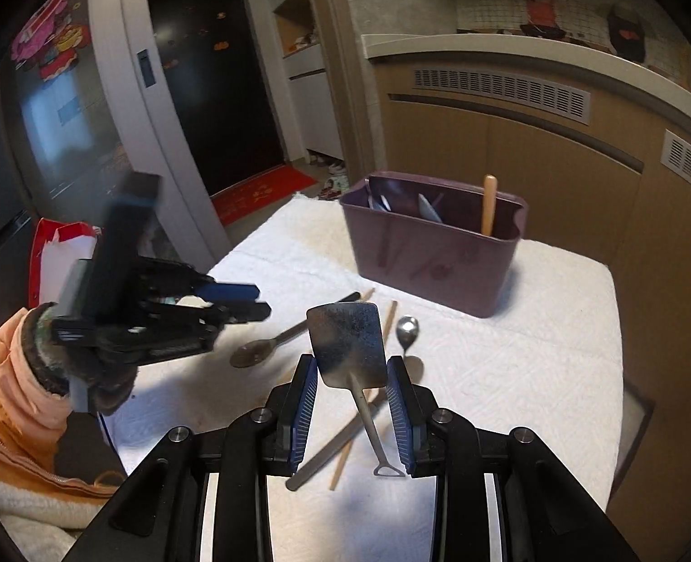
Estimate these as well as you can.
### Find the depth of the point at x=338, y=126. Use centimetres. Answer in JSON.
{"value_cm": 107.4}

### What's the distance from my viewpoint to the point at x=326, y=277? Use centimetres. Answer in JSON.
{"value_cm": 36.7}

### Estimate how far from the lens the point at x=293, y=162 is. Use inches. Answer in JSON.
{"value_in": 91.1}

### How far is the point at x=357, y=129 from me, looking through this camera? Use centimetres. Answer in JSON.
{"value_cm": 98.4}

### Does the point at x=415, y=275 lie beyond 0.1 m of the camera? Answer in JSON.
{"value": true}

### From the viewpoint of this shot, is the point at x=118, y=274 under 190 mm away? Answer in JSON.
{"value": true}

